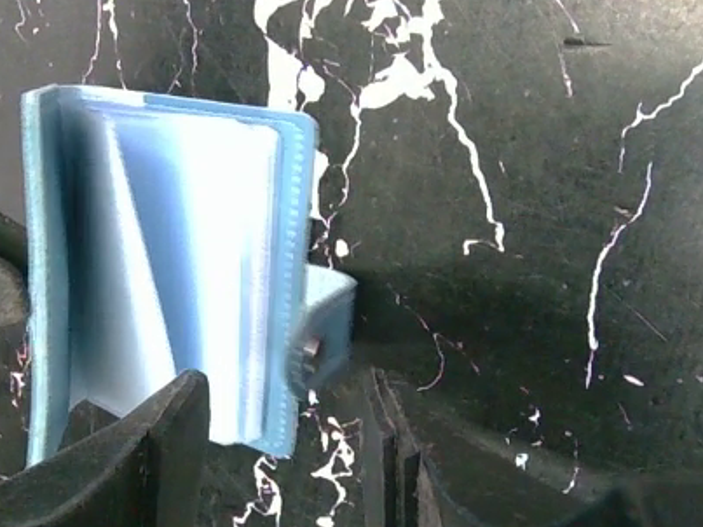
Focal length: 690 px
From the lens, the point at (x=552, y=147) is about 16 cm away.
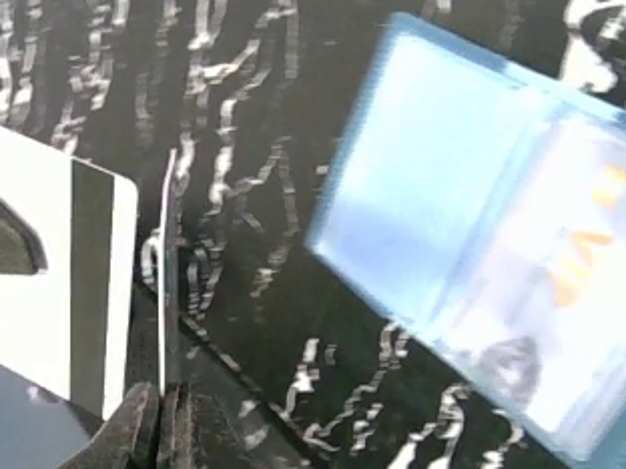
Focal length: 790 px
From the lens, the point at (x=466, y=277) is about 28 cm away.
